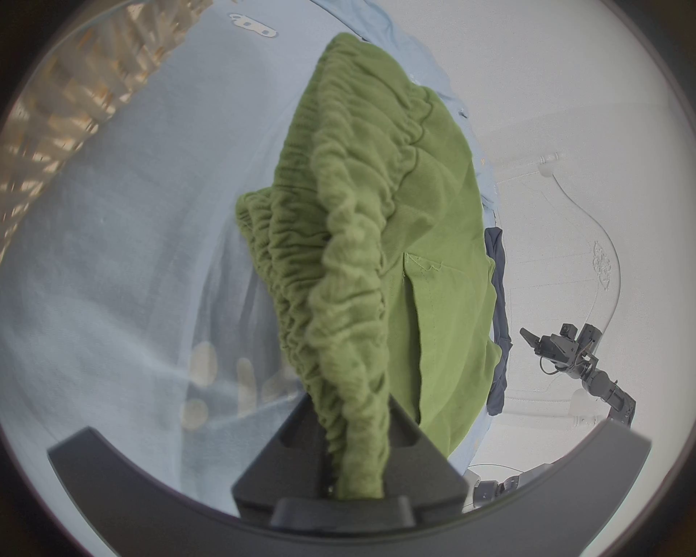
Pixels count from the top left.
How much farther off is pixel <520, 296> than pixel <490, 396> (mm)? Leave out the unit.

282

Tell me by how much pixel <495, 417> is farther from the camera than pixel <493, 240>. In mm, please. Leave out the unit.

110

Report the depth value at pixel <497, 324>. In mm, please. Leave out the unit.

491

